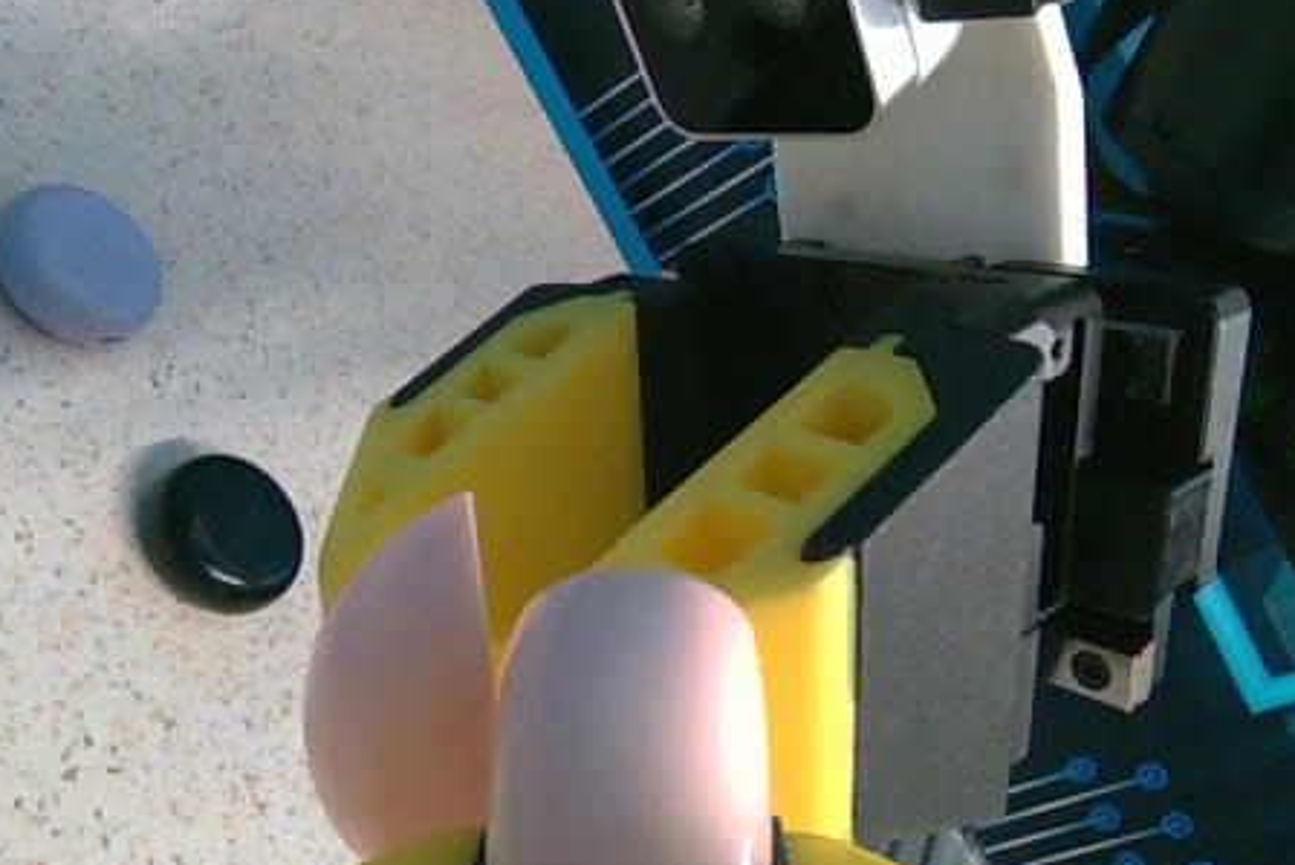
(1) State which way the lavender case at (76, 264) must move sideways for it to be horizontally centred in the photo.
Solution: right
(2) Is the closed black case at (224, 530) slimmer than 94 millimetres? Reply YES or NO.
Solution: YES.
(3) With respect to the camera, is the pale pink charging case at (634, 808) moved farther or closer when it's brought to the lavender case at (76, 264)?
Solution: farther
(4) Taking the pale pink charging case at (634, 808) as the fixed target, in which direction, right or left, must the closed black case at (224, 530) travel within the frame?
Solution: right
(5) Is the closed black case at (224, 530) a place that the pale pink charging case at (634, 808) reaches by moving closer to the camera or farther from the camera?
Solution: farther
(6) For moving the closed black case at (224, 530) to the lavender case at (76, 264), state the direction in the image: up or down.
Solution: up
